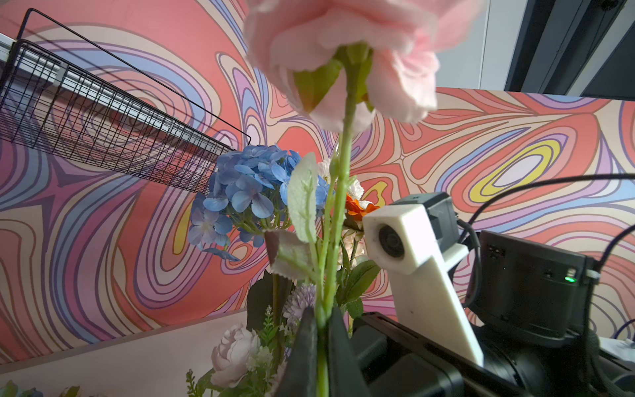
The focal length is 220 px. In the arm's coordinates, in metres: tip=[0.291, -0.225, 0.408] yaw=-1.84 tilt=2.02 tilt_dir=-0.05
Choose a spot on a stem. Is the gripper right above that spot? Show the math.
Stem: at (322, 343)
Spot straight below the gripper: (317, 323)
Gap right in the image ~ 0.001 m
Gap up in the image ~ -0.018 m
Image right, in the arm's axes = (cos(yaw), sin(yaw)) = (cos(-1.84), sin(-1.84)) = (-0.266, -0.964)
Image up, in the arm's axes = (-sin(yaw), cos(yaw)) = (0.964, -0.266)
Move = gap right * image right + gap up * image up = 0.001 * (-0.266, -0.964) + (-0.018) * (0.964, -0.266) = (-0.018, 0.004) m
Target = tip + move = (0.291, -0.225) + (-0.018, 0.004) = (0.273, -0.221) m
Distance to move = sqrt((-0.018)**2 + 0.004**2) = 0.018 m
Lined up (within 0.02 m)? 0.018 < 0.02, so yes
